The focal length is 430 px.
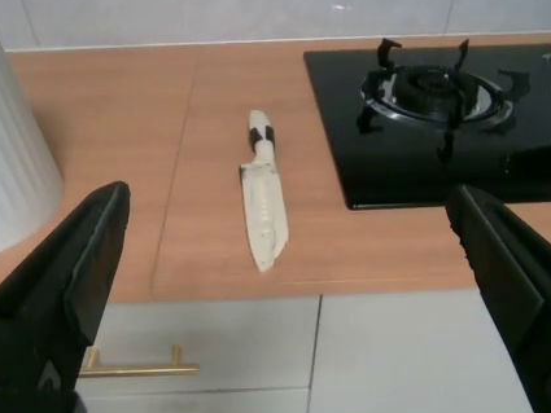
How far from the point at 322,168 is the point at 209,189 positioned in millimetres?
132

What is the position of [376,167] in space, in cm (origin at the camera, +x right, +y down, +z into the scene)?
(11.6, -4.5, 49.3)

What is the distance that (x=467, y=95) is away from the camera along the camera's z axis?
591mm

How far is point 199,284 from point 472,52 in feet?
2.023

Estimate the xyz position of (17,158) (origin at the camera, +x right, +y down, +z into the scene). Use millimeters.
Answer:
(-241, -45, 385)

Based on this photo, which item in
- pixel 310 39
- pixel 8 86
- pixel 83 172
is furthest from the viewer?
pixel 310 39

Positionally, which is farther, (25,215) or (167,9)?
(167,9)

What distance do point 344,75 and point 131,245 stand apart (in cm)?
41.2

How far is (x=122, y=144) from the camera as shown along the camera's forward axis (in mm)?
529

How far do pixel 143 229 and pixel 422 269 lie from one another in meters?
0.274

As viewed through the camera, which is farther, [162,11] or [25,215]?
[162,11]

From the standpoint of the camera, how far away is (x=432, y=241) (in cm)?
42.1

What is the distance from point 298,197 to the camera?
45.9 centimetres

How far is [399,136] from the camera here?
0.535 m

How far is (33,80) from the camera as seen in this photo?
65.3cm

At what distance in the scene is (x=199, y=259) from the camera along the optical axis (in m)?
0.402

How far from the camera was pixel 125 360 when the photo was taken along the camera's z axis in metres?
0.505
